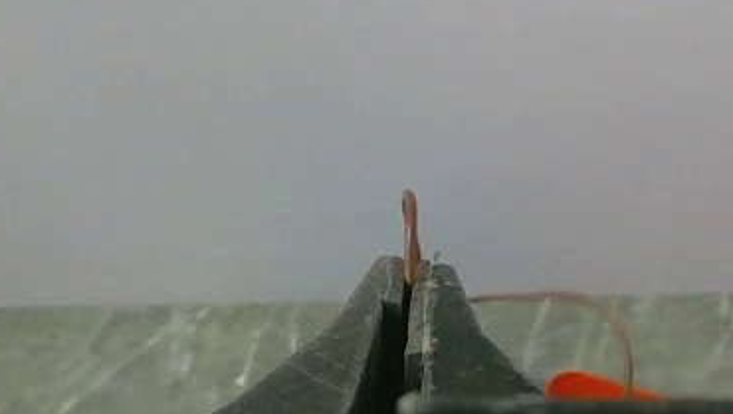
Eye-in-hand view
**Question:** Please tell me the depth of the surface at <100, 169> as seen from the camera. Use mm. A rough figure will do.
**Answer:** 776 mm

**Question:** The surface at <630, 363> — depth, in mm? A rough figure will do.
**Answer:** 716 mm

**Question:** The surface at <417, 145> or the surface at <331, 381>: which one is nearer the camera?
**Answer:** the surface at <331, 381>

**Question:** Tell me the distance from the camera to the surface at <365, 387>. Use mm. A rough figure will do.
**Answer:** 91 mm

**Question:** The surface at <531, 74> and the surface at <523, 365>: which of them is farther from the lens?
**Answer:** the surface at <523, 365>

